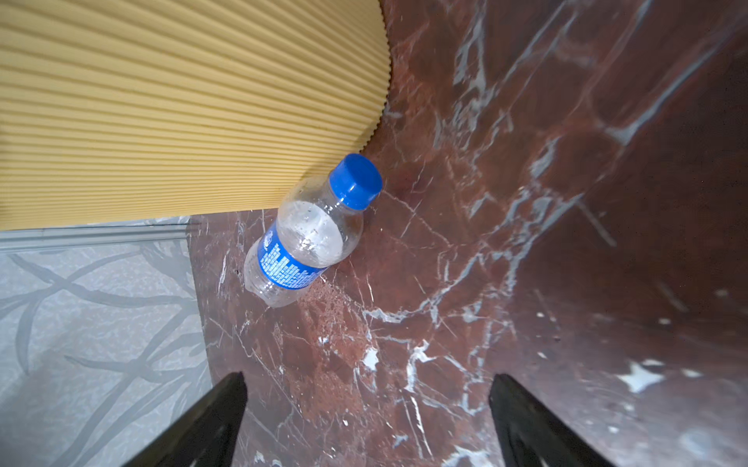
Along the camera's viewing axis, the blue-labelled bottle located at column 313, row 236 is 17.6 cm out.
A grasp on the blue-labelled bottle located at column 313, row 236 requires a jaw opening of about 5.7 cm.
